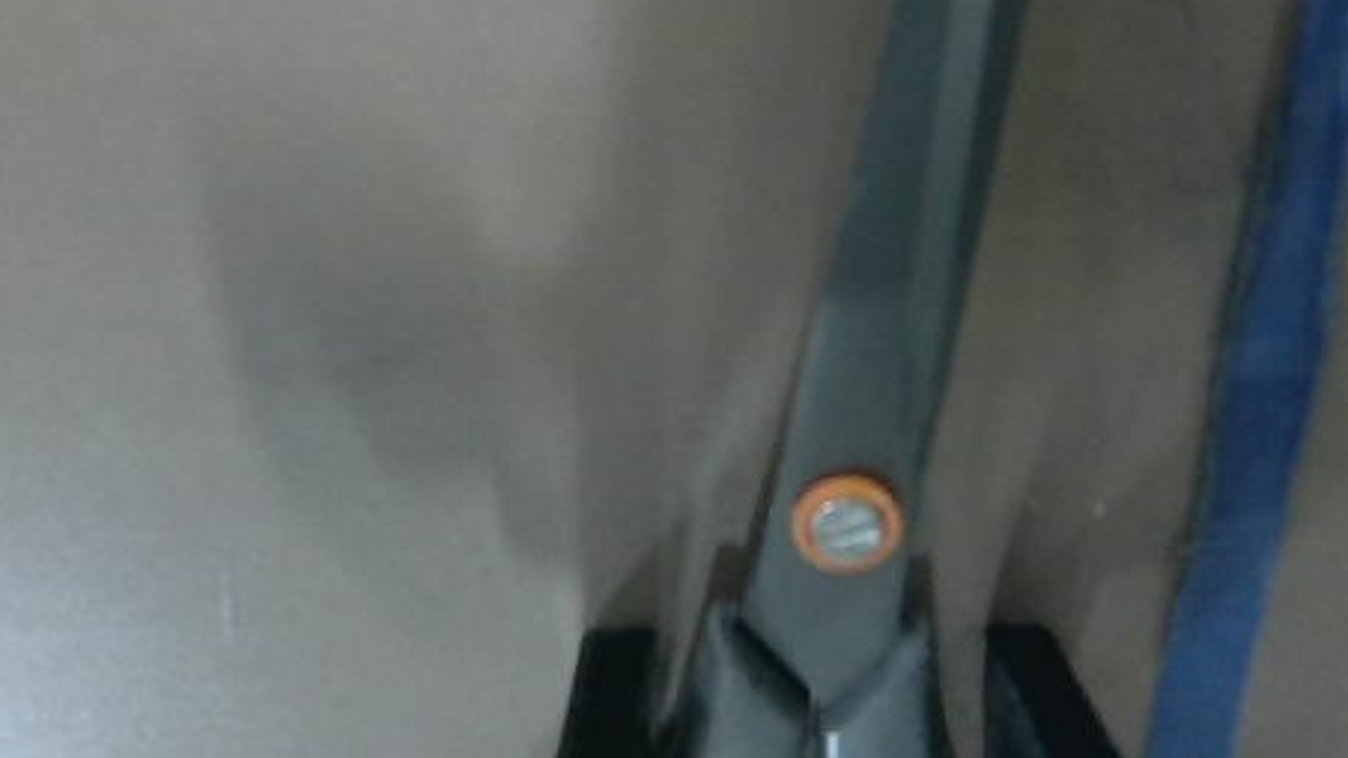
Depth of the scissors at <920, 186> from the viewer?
12 centimetres
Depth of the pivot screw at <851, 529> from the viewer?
13 centimetres
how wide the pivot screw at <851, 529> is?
1 centimetre
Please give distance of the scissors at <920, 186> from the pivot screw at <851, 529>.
4 centimetres
